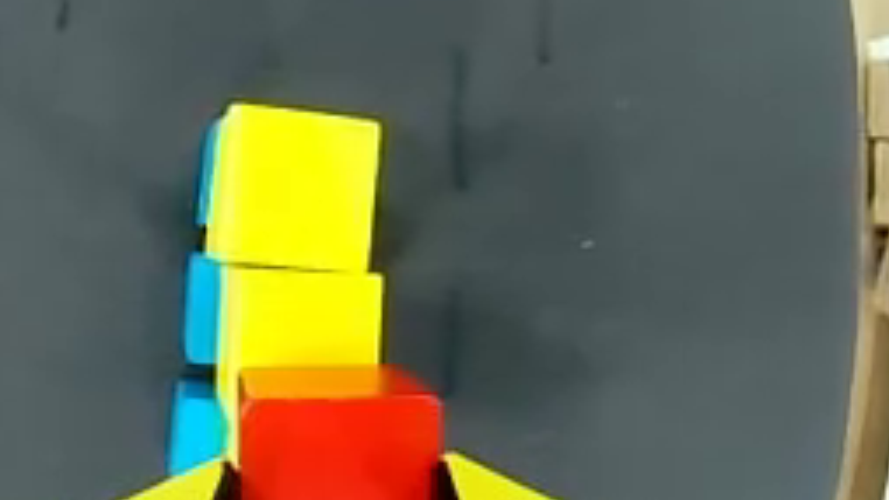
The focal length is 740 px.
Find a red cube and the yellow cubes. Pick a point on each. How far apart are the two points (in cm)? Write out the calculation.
Red cube: pixel (334, 473), depth ~ 10.3 cm
Yellow cubes: pixel (295, 183), depth ~ 14.1 cm
Gap in the image plane ~ 4.4 cm
Depth gap = 14.1 - 10.3 = 3.8 cm
Straight-line distance = sqrt(gap in the image plane**2 + depth gap**2) = sqrt(4.4**2 + 3.8**2) = 5.8 cm
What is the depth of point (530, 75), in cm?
25.2
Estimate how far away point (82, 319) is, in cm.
21.1
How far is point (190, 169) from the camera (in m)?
0.222
